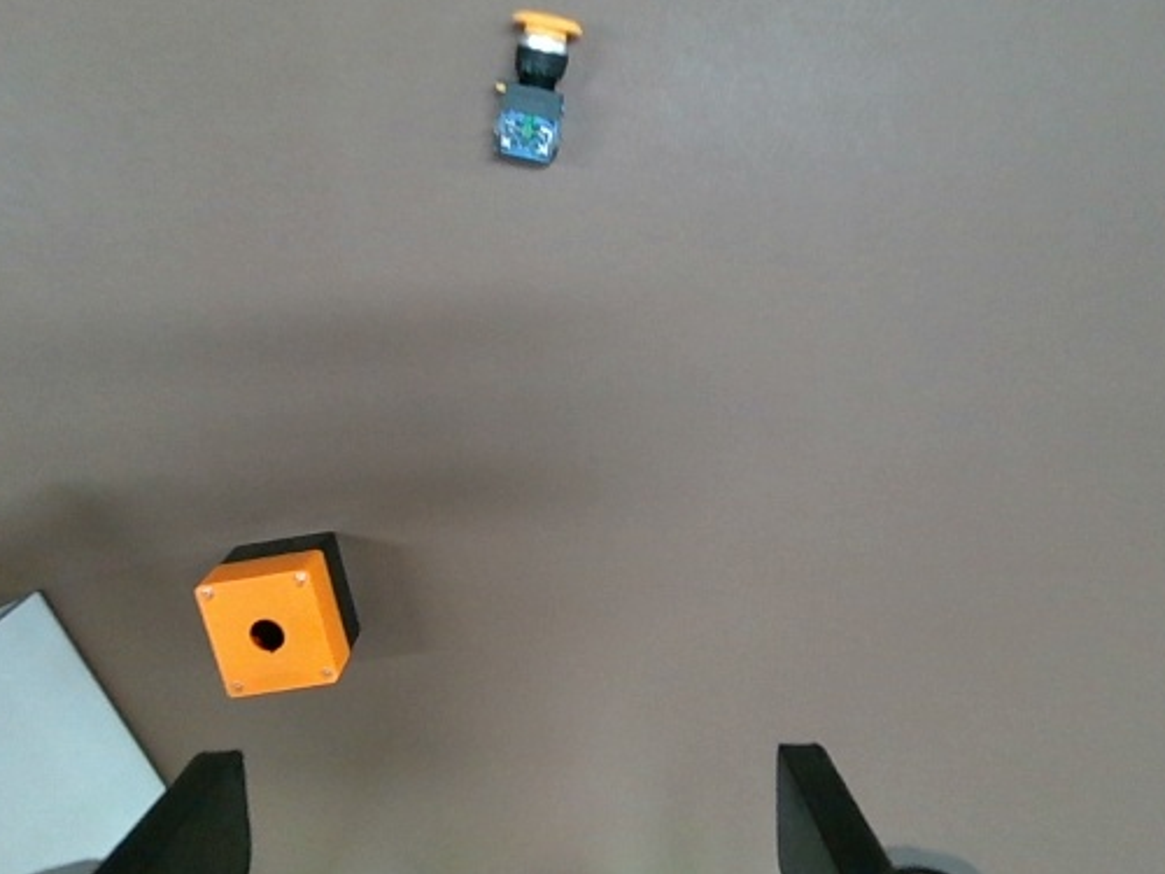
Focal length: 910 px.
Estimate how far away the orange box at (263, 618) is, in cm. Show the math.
True size ≈ 9.0 cm
Edge pixels: (206, 628), (353, 603)
Size in pixels = √((353 − 206)² + (628 − 603)²) = 149 px
Distance = focal length × true size / size in pixels = 910 × 9.0 / 149 = 55.0 cm
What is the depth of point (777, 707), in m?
0.63
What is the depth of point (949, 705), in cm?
62.5
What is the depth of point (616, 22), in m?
0.51
